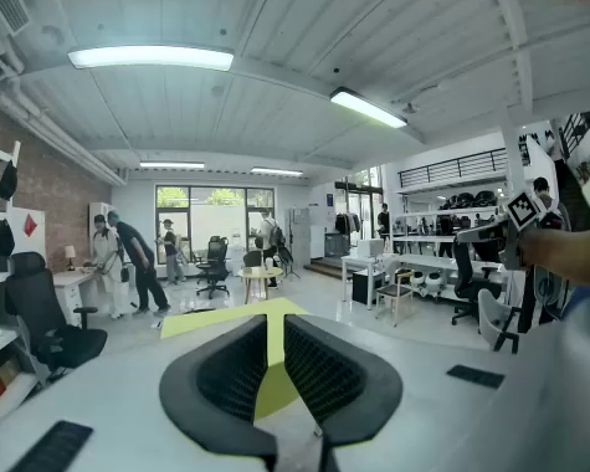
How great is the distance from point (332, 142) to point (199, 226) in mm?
5608

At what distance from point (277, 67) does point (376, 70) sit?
1458 millimetres

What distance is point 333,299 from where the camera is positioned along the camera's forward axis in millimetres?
4545

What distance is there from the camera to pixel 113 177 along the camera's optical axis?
4084mm

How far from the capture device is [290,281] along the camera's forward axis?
6.342 metres

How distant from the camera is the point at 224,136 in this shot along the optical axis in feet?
12.854

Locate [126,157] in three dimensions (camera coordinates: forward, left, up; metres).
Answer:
(4.081, 4.907, 2.270)

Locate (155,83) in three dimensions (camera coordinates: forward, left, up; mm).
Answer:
(1862, 1992, 2210)

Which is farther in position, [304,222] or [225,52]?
[304,222]

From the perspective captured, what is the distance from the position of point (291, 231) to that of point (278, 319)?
6627mm

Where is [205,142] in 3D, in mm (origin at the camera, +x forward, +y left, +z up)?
(3990, 2141, 2267)

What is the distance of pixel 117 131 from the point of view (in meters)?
2.746

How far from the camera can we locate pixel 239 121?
335.2 centimetres

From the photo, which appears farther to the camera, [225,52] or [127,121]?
[127,121]

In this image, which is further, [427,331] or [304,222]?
[304,222]

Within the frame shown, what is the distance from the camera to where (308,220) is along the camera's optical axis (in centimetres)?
831.3

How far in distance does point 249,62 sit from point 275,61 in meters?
0.368

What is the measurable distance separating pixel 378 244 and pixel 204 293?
4692 mm

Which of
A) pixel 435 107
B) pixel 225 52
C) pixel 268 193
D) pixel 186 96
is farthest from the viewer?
pixel 268 193

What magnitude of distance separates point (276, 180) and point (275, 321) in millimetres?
7349

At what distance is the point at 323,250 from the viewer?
873.3 centimetres

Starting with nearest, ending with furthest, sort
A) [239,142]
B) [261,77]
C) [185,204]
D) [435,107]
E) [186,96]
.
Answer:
1. [261,77]
2. [186,96]
3. [435,107]
4. [239,142]
5. [185,204]

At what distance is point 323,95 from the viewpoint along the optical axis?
2.366m
